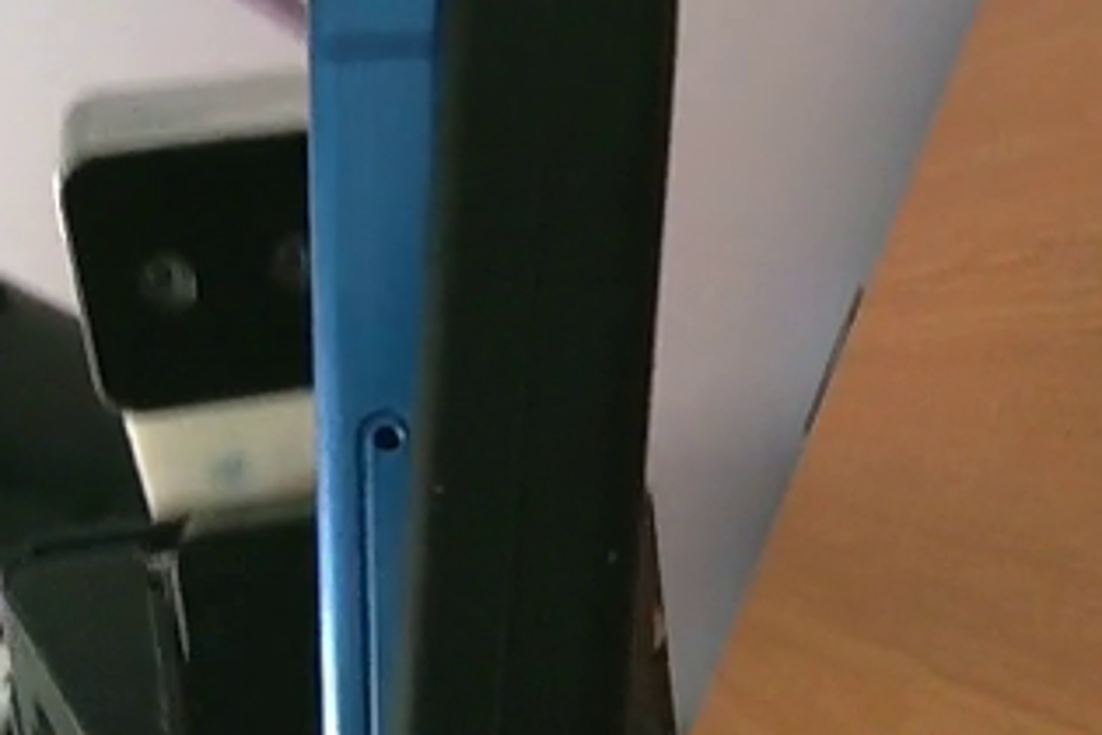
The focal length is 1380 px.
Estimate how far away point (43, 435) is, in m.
0.273
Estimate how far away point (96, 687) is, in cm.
19.1
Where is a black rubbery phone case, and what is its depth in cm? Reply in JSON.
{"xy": [557, 19], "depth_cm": 6.9}
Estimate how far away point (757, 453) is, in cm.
77.0
